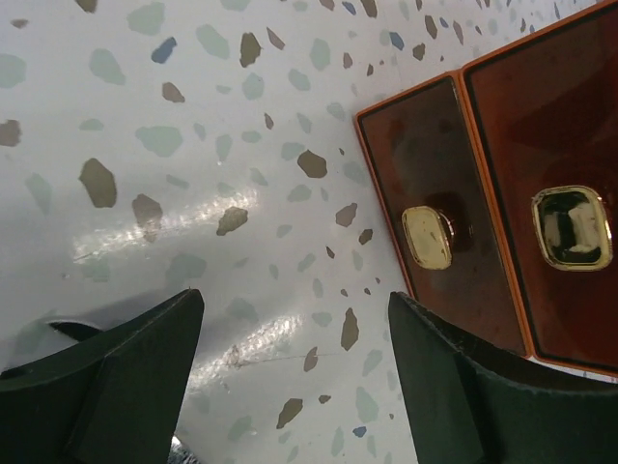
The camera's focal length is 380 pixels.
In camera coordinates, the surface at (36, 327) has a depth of 0.139m.
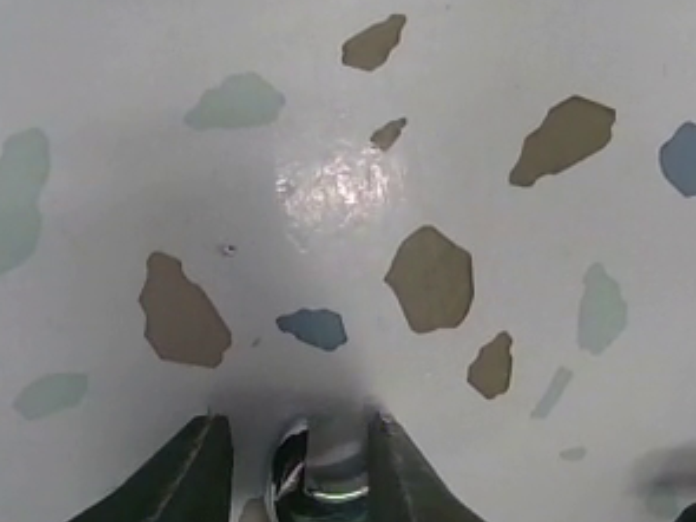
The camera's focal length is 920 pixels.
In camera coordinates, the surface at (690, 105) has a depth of 0.151m.
